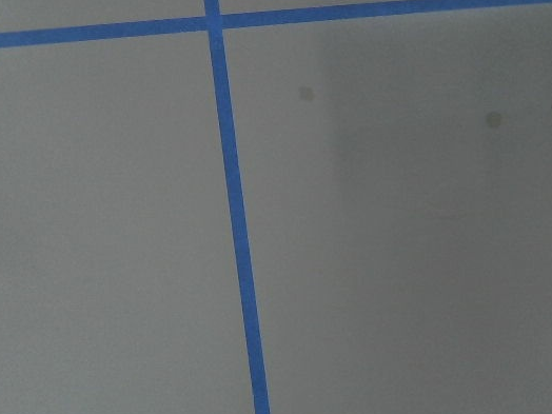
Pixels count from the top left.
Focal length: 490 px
Please report the distance between the lens and the surface at (340, 205). In cm, please. Round it. Answer in a sentence.
Answer: The surface at (340, 205) has a depth from the camera of 34 cm.
How far from the camera would you say the surface at (239, 63) is (cm)? Round it. Answer in a sentence.
Answer: In camera coordinates, the surface at (239, 63) has a depth of 34 cm.
Where along the depth axis is the surface at (164, 312), counting from the camera (cm)? Round it. Answer in a sentence.
Answer: The camera is separated from the surface at (164, 312) by 33 cm.
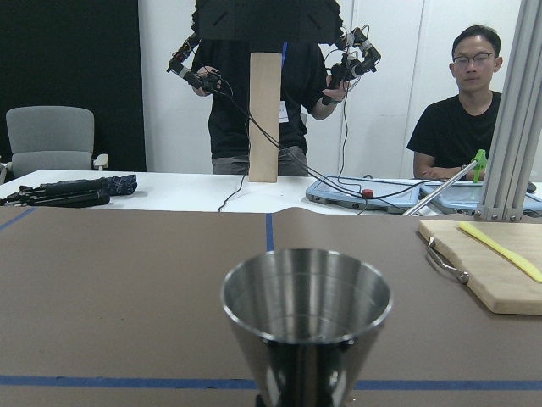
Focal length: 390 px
Please report the distance between the lens and the surface at (334, 85). In cm, please. Round it. Answer in a sentence.
Answer: The surface at (334, 85) has a depth from the camera of 135 cm.
How far from the camera would you say the surface at (146, 31) is (cm)? Round it. Answer in a sentence.
Answer: In camera coordinates, the surface at (146, 31) has a depth of 229 cm.
Where along the depth axis is the surface at (179, 197), counting from the camera (cm)? Round it. Answer in a sentence.
Answer: The camera is separated from the surface at (179, 197) by 110 cm.
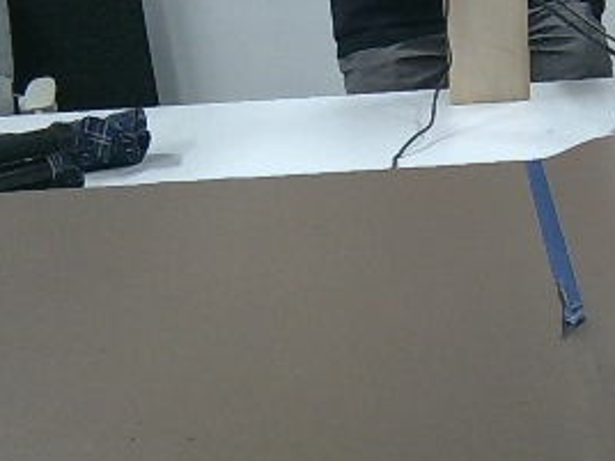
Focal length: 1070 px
Please report the distance between the lens and the surface at (143, 138). In cm, please. Round it. Answer in a sentence.
Answer: The surface at (143, 138) has a depth from the camera of 115 cm.
How far from the camera would you say the surface at (1, 413) is (cm)? Round it. Answer in a sentence.
Answer: In camera coordinates, the surface at (1, 413) has a depth of 42 cm.
Where along the depth axis is the surface at (499, 28), counting from the camera (cm)? Round it. Answer in a sentence.
Answer: The camera is separated from the surface at (499, 28) by 122 cm.
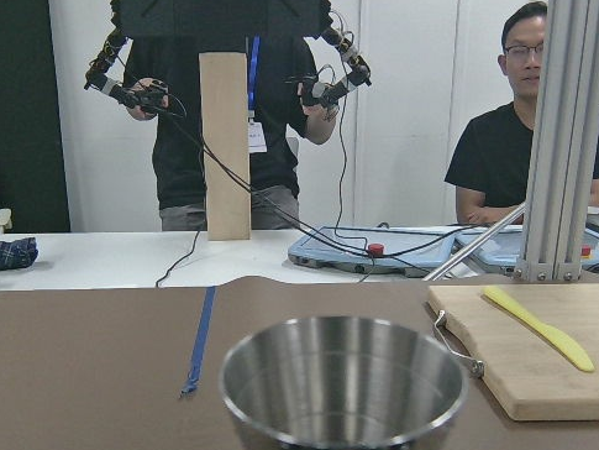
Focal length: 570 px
Please report the distance between the lens and the surface at (10, 288). In cm, please. Round it. Answer in a sentence.
Answer: The surface at (10, 288) has a depth from the camera of 96 cm.
How far from the camera would you say the surface at (113, 239) is (cm)? Round it. Answer in a sentence.
Answer: In camera coordinates, the surface at (113, 239) has a depth of 128 cm.
Where along the depth axis is the surface at (387, 189), counting from the camera (cm)? Round it. Answer in a sentence.
Answer: The camera is separated from the surface at (387, 189) by 262 cm.
